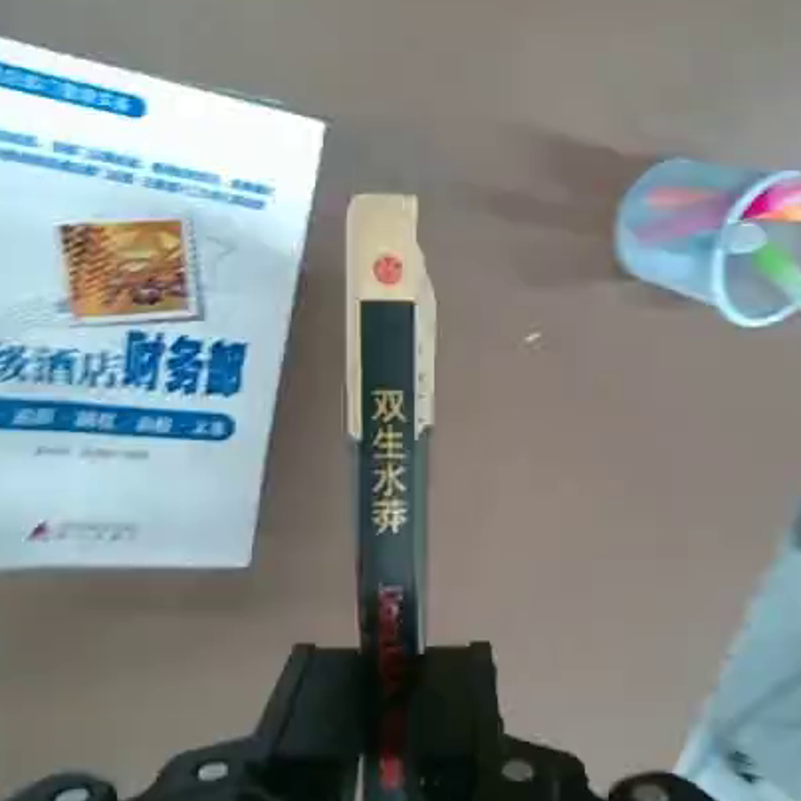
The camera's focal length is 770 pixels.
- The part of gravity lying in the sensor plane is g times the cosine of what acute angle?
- 59°
